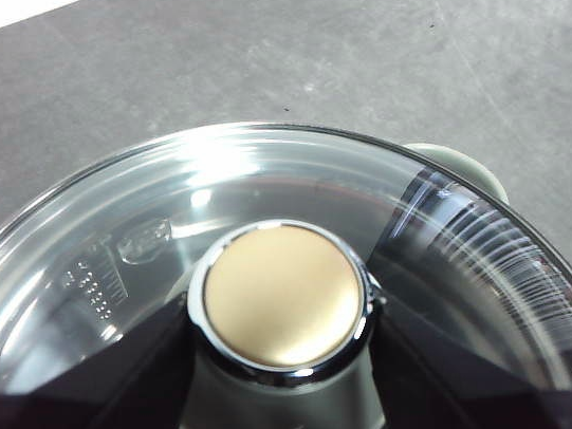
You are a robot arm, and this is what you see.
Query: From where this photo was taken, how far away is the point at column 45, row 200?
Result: Somewhere near 191mm.
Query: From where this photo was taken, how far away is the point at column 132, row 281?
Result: Somewhere near 192mm.
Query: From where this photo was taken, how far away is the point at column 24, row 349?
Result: Somewhere near 176mm.
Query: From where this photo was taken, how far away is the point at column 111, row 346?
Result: Somewhere near 96mm.
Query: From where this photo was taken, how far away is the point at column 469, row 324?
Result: Somewhere near 188mm.
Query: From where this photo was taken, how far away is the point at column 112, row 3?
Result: Somewhere near 544mm.
